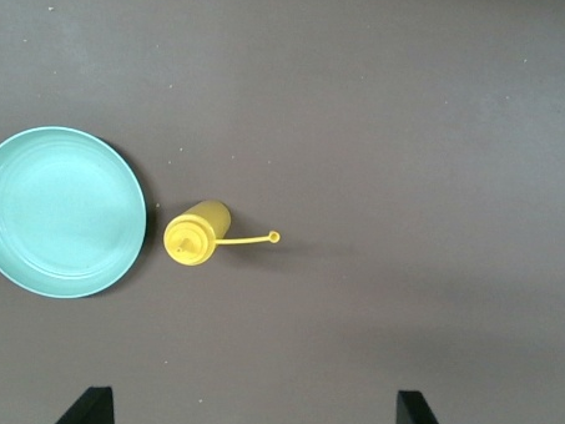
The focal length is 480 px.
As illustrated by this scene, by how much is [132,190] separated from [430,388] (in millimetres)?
445

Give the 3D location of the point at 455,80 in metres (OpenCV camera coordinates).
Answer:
(0.200, -0.152, 0.556)

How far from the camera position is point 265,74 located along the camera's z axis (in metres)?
0.554

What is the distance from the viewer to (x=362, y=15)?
54.6 cm

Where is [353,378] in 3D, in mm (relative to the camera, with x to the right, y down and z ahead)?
(91, 212, 607)

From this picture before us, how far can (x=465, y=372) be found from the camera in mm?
606

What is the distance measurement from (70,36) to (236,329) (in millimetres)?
391

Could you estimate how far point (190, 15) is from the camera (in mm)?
546

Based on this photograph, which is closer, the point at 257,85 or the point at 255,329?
the point at 257,85

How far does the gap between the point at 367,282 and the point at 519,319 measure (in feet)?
0.659

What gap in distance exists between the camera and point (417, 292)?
59.0cm

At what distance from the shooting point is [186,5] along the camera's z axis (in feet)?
1.785

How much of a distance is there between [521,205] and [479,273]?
0.318 feet

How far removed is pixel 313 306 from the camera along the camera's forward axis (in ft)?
1.944

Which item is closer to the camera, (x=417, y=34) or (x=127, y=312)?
(x=417, y=34)

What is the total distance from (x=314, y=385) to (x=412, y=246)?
216mm

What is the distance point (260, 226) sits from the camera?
0.579m

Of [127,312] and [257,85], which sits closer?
[257,85]

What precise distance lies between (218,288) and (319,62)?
29.2cm

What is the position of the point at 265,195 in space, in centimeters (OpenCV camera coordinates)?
(-2.0, -2.0, 57.4)

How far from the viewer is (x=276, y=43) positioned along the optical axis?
1.804 ft
